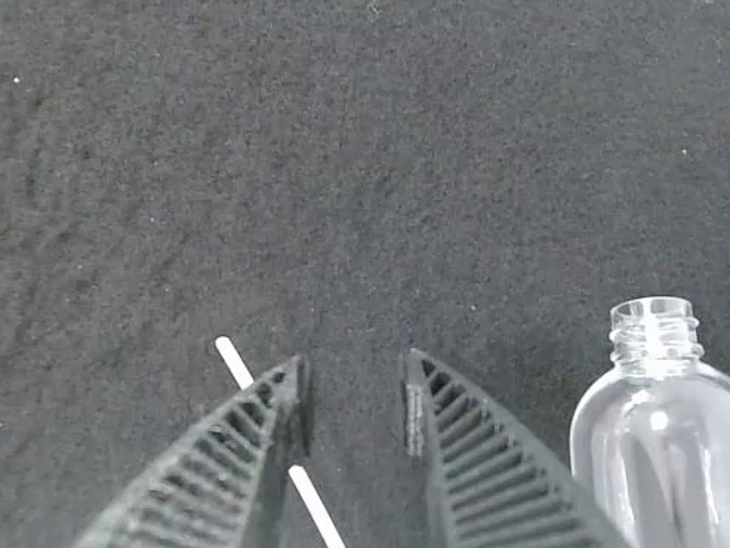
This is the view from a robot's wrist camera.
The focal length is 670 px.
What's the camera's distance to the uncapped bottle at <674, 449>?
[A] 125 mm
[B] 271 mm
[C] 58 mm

A

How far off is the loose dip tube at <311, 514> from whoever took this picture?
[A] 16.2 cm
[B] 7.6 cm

A

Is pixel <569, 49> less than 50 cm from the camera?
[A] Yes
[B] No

A

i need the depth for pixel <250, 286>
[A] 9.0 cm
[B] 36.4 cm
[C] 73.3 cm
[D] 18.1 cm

D

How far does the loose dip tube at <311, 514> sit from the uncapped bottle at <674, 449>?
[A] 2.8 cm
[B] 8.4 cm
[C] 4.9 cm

B

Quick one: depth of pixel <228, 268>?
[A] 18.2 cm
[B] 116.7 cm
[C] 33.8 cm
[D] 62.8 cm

A

